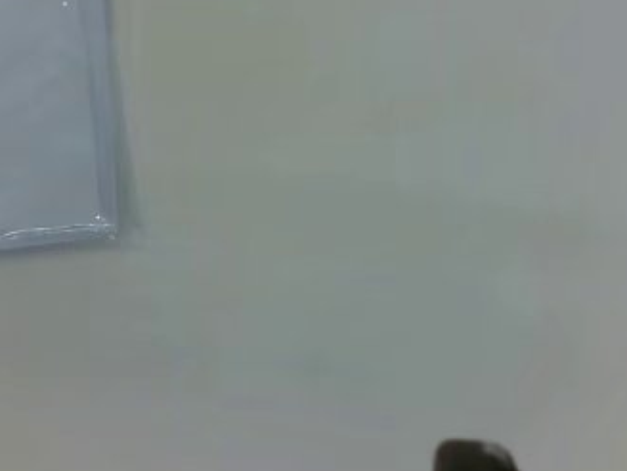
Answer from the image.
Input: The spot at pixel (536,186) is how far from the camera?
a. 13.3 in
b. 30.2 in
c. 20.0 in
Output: c.
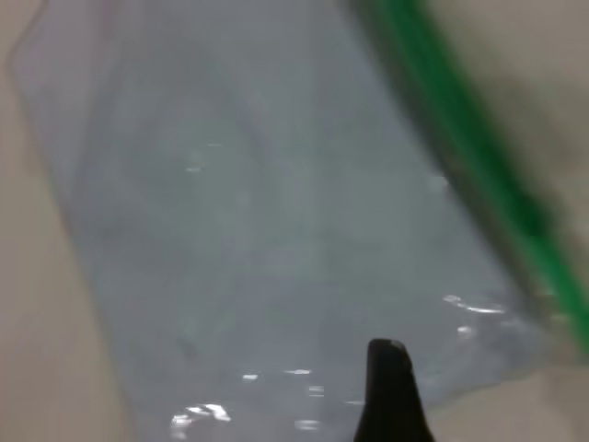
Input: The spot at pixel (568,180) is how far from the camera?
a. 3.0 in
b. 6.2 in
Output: b.
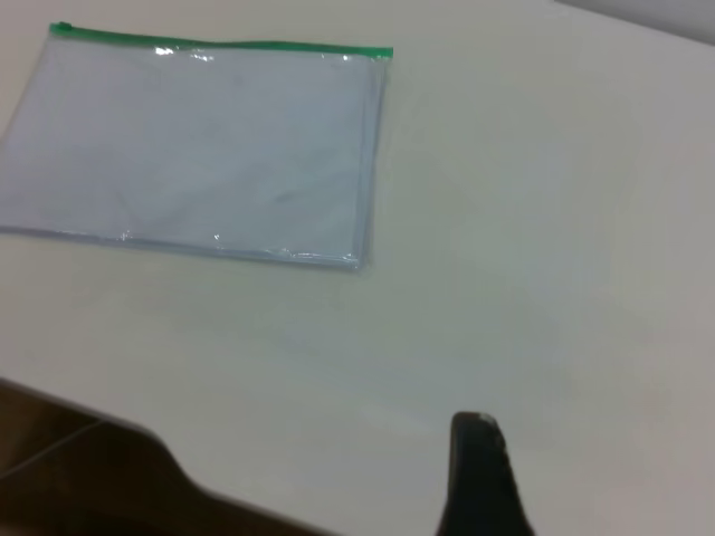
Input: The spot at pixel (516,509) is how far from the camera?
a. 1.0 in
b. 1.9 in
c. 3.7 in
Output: c.
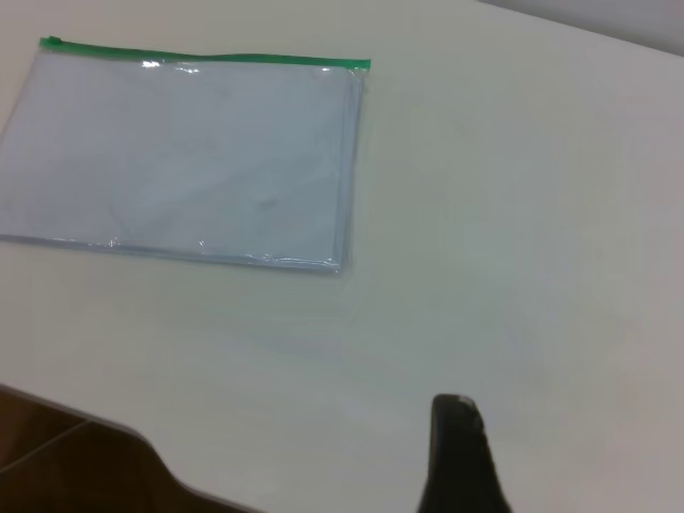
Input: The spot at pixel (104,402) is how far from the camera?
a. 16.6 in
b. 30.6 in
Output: a.
